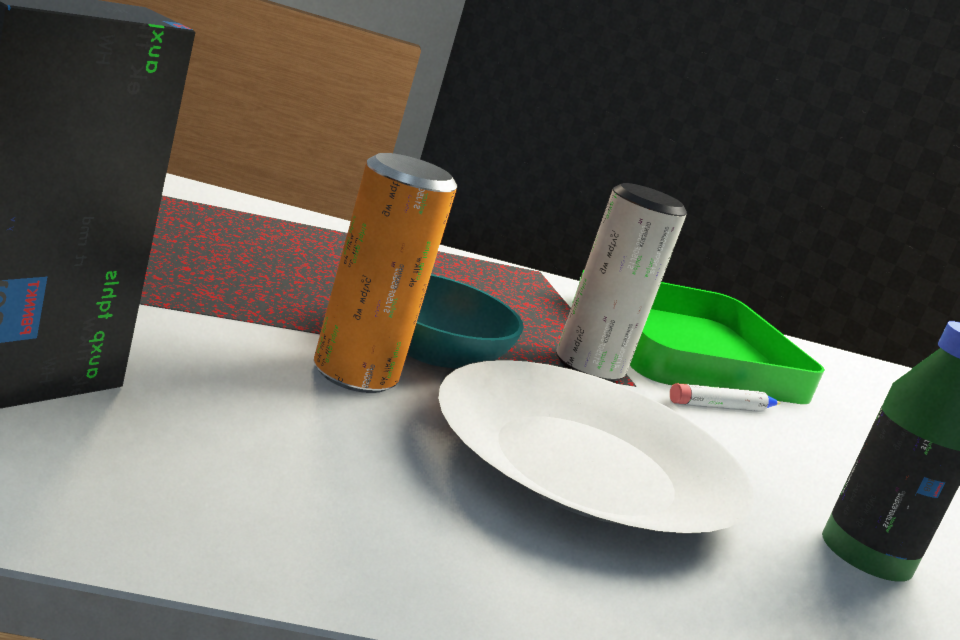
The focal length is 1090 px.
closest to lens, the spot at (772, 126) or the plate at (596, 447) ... The plate at (596, 447).
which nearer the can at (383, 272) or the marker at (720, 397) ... The can.
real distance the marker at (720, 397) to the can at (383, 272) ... 300 mm.
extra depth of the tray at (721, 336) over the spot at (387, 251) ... 348 mm.
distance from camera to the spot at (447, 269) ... 908 mm.
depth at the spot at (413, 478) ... 567 mm.
